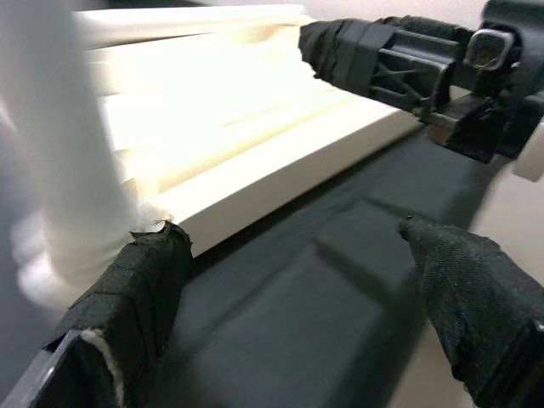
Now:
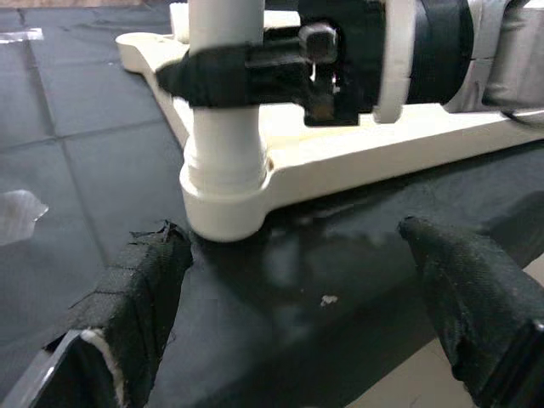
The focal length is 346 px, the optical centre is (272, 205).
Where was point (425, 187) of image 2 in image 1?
[302, 228]
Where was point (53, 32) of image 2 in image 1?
out of view
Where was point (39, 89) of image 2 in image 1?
out of view
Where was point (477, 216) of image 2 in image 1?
[367, 256]
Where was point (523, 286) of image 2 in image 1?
on the gripper
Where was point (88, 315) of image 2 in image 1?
on the gripper
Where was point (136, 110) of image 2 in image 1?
out of view
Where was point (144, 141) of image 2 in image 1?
out of view
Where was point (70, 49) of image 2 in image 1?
out of view
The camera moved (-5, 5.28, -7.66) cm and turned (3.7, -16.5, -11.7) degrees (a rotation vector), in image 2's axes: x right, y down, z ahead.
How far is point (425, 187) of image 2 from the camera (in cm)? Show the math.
Match in image 1: (302, 228)
Lens distortion: small
Without the rotation = (302, 228) rotated by (-3.7, 16.5, 11.7) degrees = (400, 270)
Disparity in y = 270 - 187 = 83 px
Pixels from centre = 270 - 205 = 65 px
Depth = (focal length * move down - pixels from centre * move ahead) / disparity = (346 * 5.28 - 65 * (-7.66)) / 83 = (1826.88 - (-497.9)) / 83 = 2324.78 / 83 = 28.0 cm
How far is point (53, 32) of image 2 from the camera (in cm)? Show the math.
Match in image 1: out of view, so can't triangulate
Estimated depth ~ 55.8 cm
